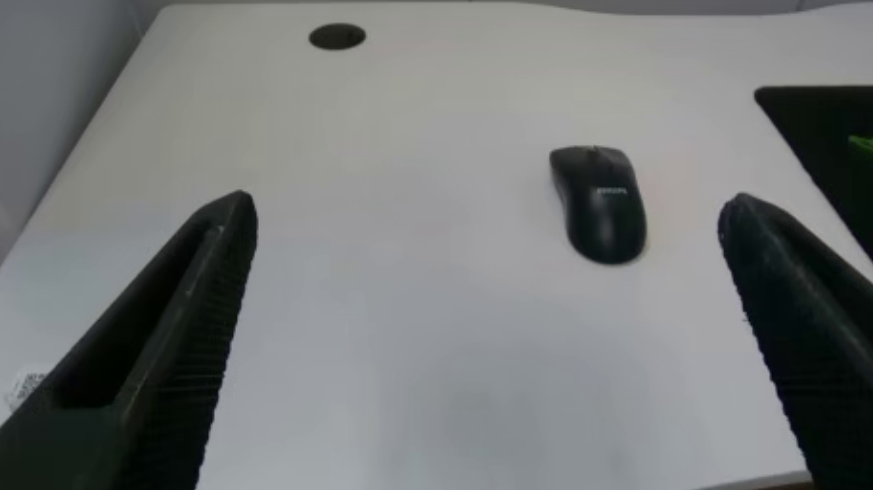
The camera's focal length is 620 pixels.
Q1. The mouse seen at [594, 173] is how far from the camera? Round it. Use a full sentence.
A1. From the viewpoint of this photo, the mouse seen at [594, 173] is 43 cm away.

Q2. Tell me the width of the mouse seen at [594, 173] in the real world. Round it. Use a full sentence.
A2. A gripper closing on the mouse seen at [594, 173] needs an opening of about 5 cm.

